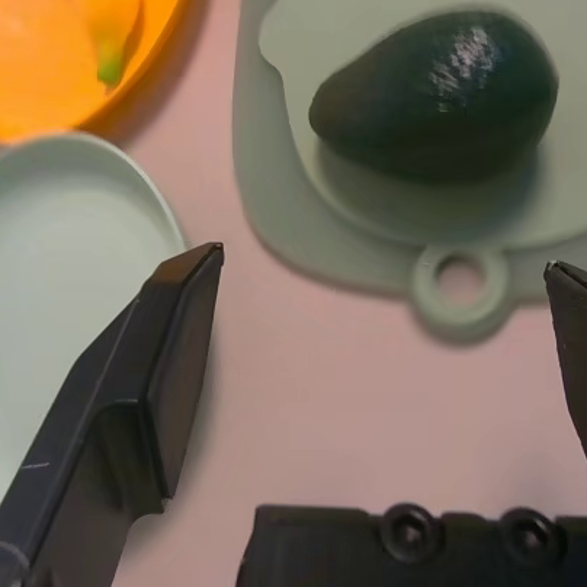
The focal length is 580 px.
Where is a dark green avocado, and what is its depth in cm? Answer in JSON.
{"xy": [449, 100], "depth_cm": 17.3}
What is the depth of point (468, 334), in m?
0.219
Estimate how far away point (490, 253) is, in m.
0.220
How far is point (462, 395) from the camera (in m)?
0.217
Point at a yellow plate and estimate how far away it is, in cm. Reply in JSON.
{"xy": [13, 64], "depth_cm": 34.9}
